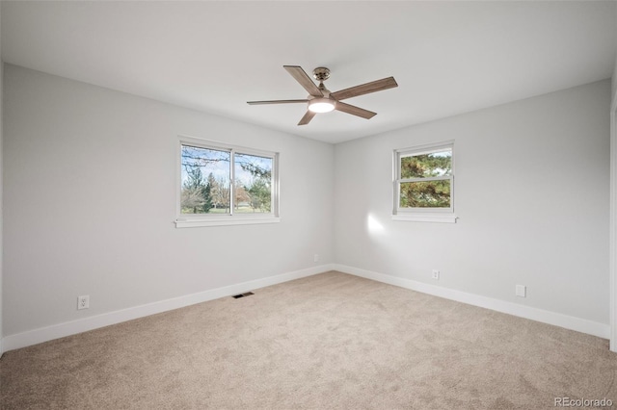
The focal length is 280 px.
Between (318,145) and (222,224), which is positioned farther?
(318,145)

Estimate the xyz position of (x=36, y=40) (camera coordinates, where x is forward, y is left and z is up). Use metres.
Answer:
(2.07, 2.00, 1.21)

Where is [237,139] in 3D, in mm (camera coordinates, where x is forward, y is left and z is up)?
(3953, 995, 927)

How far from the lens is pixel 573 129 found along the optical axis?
285 centimetres

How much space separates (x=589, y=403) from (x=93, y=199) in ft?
14.0

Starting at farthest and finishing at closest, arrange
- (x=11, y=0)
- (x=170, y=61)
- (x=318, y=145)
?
(x=318, y=145)
(x=170, y=61)
(x=11, y=0)

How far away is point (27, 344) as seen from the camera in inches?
96.5

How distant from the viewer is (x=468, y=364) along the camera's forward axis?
7.20ft

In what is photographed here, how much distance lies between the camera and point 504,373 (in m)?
2.07

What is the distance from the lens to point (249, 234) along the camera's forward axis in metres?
4.11

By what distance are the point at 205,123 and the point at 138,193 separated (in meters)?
1.21

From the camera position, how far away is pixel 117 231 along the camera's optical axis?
2.94 meters

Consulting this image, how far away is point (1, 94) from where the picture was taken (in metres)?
2.32

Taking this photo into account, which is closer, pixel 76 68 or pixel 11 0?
pixel 11 0

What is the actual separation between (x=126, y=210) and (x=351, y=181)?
3426 millimetres

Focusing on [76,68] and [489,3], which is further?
[76,68]

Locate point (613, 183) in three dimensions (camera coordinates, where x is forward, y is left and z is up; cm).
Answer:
(243, -264, 19)

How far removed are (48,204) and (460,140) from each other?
4577mm

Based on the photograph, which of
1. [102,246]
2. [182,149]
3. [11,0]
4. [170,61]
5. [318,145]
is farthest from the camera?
[318,145]

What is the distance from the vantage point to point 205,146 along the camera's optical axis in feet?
12.2

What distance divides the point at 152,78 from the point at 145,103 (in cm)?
58

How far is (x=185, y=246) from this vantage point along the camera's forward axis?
3455 millimetres

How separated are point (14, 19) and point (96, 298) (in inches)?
93.5
